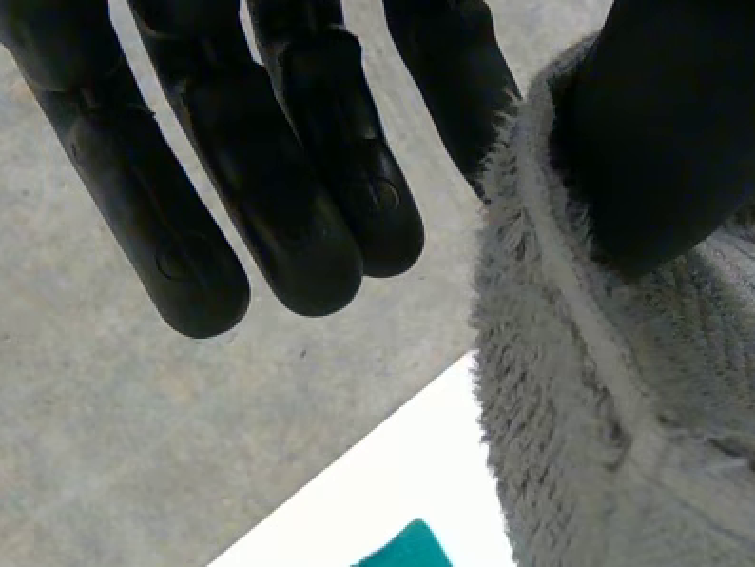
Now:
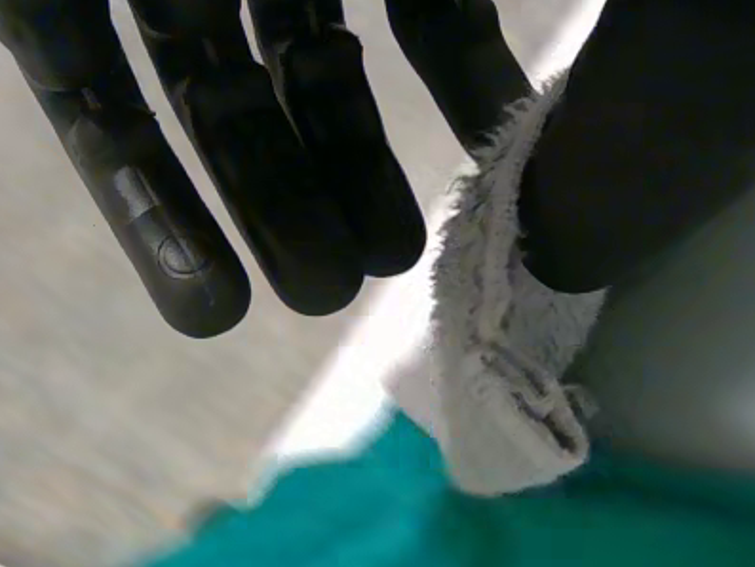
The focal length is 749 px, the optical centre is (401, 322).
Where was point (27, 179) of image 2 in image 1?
[86, 268]
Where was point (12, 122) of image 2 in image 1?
[90, 218]
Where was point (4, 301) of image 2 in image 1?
[29, 365]
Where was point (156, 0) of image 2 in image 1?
on the gripper
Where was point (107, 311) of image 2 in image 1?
[116, 397]
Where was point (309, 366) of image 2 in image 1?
[276, 489]
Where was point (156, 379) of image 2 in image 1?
[139, 467]
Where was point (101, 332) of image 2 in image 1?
[105, 413]
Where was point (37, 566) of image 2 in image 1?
out of view
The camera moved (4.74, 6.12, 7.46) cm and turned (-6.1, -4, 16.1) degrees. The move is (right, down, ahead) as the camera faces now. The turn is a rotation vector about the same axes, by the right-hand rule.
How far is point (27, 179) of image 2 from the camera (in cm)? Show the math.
Same point in image 1: (86, 268)
Lens distortion: small
Without the rotation = (86, 268) rotated by (6.1, 4, -16.1) degrees = (130, 272)
Parallax in x = 130 - 27 = 103 px
Pixels from centre = 130 - 401 = -271 px
Depth = (focal length · move right - pixels from centre · move ahead) / parallax = (749 · 4.74 - (-271) · 7.46) / 103 = (3550.26 - (-2021.66)) / 103 = 5571.92 / 103 = 54.1 cm
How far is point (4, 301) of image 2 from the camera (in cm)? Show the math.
Same point in image 1: (29, 365)
Lens distortion: small
Without the rotation = (29, 365) rotated by (6.1, 4, -16.1) degrees = (108, 377)
Parallax in x = 108 - 4 = 104 px
Pixels from centre = 108 - 401 = -293 px
Depth = (focal length · move right - pixels from centre · move ahead) / parallax = (749 · 4.74 - (-293) · 7.46) / 104 = (3550.26 - (-2185.78)) / 104 = 5736.04 / 104 = 55.2 cm
